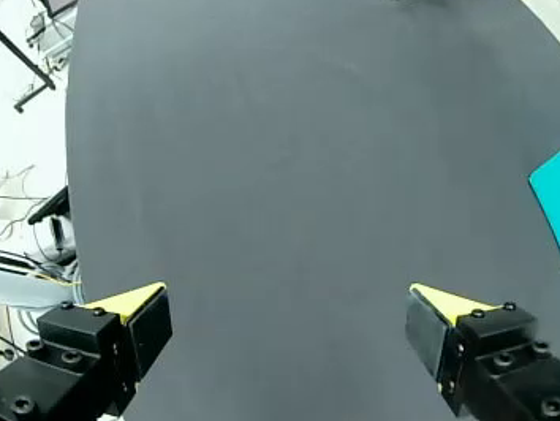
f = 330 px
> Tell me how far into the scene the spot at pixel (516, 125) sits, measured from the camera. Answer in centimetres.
41.2 centimetres
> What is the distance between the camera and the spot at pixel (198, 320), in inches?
16.3 inches
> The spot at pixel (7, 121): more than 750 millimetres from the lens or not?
Yes
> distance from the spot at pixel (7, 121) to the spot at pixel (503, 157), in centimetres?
257.3 centimetres
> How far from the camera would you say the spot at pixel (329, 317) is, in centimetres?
39.4 centimetres
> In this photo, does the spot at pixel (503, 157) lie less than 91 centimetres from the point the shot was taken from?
Yes
